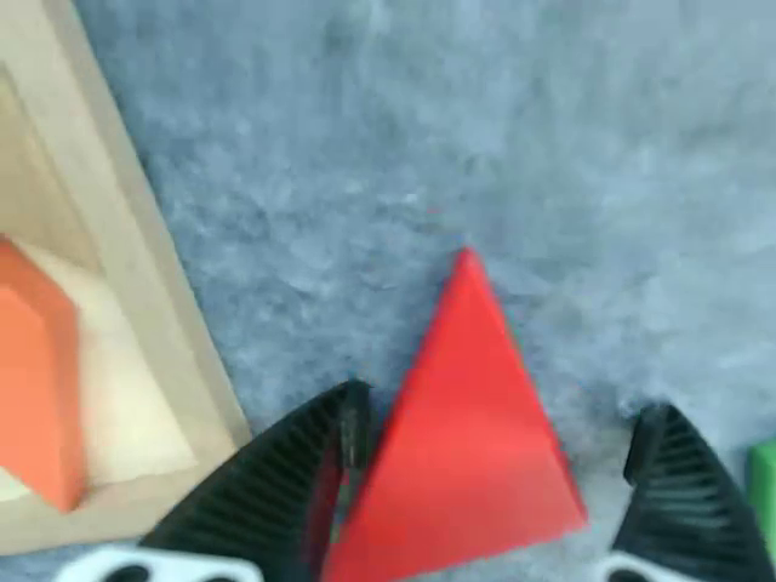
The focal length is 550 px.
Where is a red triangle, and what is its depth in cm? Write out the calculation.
Position in the image: (469, 481)
Edges: (392, 413), (577, 493)
Apparent size = sqrt((577 - 392)**2 + (493 - 413)**2) = 202 px
Actual size ~ 4.1 cm
Depth = focal length * actual size / apparent size = 550 * 4.1 / 202 = 11.2 cm
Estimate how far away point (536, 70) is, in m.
0.09
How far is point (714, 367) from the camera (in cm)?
10.9
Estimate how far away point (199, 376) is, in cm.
10.1
